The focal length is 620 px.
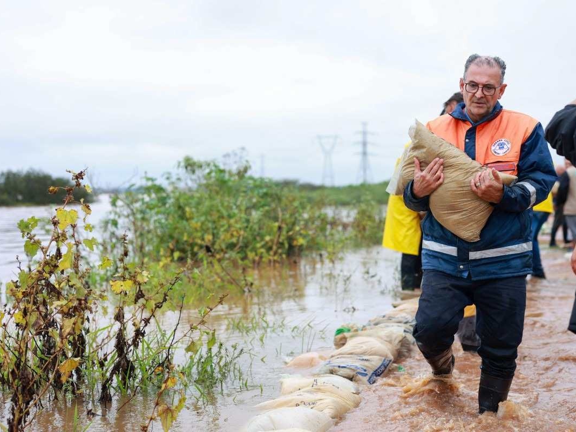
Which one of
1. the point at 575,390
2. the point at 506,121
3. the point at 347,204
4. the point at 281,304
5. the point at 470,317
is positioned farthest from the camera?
the point at 347,204

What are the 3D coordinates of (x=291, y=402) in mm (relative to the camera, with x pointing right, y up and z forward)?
(20, -963, 3203)

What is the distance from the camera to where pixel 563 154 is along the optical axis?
90.3 inches

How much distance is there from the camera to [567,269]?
900 centimetres

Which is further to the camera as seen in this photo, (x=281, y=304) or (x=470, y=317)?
(x=281, y=304)

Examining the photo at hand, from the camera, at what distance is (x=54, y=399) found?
131 inches

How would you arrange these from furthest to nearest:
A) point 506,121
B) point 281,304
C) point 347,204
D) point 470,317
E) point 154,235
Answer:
point 347,204
point 154,235
point 281,304
point 470,317
point 506,121

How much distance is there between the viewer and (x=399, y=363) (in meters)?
4.28

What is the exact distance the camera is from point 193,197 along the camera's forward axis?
361 inches

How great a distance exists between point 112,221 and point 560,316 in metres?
5.77

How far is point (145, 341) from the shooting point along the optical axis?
3.59 m

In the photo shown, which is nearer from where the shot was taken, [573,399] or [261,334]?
[573,399]

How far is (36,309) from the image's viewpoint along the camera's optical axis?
9.59 ft

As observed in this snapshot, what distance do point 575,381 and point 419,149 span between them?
6.23 ft

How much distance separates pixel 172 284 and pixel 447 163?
1.54 meters

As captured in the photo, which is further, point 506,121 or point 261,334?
point 261,334

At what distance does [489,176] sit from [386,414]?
1.33 meters

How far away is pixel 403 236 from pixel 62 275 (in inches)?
132

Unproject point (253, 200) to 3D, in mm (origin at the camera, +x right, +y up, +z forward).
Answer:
(-533, 245, 9577)

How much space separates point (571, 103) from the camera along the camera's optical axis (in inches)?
93.5

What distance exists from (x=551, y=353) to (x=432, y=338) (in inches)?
72.9

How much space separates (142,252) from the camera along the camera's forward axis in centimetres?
837

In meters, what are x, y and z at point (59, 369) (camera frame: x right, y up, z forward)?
(-1.00, -0.67, 2.73)
